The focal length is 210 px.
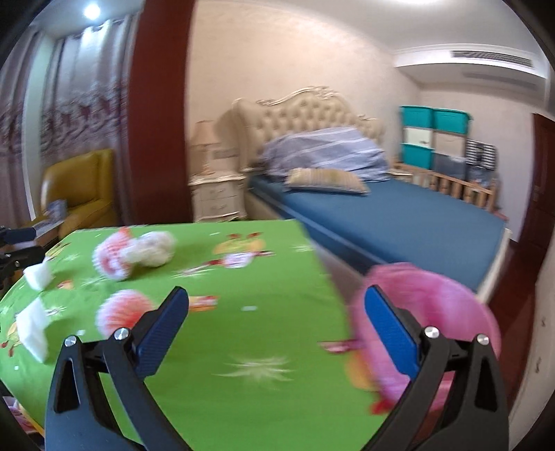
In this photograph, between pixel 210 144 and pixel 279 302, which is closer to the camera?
pixel 279 302

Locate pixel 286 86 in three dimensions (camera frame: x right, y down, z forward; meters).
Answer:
(0.106, -1.536, 1.957)

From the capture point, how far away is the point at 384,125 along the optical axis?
2658 millimetres

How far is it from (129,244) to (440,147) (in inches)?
136.38

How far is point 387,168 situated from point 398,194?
2.500 ft

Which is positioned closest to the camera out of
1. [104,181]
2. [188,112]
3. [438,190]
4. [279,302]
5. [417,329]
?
[417,329]

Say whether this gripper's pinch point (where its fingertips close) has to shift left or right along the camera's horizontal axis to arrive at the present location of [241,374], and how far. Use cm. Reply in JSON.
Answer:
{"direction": "left", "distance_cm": 3.9}

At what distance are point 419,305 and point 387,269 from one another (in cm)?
11.5

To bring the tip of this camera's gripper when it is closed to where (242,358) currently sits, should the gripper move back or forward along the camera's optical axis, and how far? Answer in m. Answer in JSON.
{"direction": "forward", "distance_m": 0.076}

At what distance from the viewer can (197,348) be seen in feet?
0.695

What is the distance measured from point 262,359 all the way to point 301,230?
1.171ft

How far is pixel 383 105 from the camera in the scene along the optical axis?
2.552 meters

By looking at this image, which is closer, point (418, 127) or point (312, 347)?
point (312, 347)

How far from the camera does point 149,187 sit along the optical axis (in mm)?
777

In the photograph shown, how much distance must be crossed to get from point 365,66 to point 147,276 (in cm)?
342.8

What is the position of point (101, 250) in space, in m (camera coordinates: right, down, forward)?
(-0.311, 0.040, 0.284)

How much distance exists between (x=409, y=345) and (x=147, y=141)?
37.57 inches

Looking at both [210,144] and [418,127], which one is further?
[418,127]

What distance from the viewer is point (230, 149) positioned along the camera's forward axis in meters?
1.988

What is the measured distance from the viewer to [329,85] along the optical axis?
6.992 feet

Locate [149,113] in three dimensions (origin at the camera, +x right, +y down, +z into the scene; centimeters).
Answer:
(-51.8, -46.8, 66.4)

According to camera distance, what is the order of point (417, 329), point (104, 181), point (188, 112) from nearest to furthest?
point (417, 329) → point (104, 181) → point (188, 112)

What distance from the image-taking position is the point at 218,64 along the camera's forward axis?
5.276ft

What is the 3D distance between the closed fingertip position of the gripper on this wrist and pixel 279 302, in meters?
0.180

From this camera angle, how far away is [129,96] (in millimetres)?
595

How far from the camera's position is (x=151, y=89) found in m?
0.623

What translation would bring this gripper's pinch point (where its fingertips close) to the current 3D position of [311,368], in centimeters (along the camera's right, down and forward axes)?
(3.7, 11.5, 6.5)
